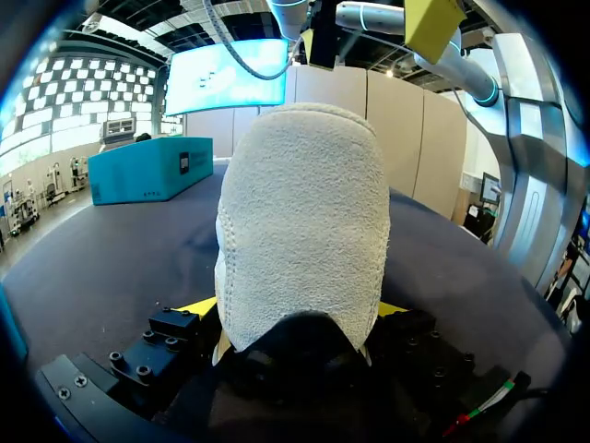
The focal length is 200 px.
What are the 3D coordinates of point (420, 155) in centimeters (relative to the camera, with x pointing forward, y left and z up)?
(200.8, -164.0, 90.8)

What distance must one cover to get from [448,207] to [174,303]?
10.701ft

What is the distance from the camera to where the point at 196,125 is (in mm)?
2048

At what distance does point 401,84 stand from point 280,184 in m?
2.674

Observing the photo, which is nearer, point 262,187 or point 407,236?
point 262,187

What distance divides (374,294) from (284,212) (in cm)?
4.1

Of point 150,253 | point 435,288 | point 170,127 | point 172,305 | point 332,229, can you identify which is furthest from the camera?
point 170,127

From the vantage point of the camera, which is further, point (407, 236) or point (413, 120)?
point (413, 120)

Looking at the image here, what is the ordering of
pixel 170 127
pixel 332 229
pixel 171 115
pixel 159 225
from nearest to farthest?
pixel 332 229 → pixel 159 225 → pixel 171 115 → pixel 170 127

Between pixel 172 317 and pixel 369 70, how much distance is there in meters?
2.579

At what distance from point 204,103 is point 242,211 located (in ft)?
5.575

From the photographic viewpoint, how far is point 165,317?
6.2cm

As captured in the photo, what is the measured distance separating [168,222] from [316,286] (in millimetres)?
293

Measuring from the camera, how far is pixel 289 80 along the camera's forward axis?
1.766 metres

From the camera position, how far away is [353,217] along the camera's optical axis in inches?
2.14

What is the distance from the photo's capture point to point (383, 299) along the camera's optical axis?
0.479 feet

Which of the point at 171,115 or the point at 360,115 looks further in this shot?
the point at 360,115

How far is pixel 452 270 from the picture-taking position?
17.8 cm

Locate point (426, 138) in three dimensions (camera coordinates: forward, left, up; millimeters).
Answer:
(1904, -1712, 1123)

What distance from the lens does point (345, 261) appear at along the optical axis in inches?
2.17

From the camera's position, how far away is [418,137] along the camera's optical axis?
1915mm

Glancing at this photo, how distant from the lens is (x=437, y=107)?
66.14 inches

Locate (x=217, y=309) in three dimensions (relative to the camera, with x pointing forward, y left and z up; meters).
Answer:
(0.088, 0.039, -0.043)
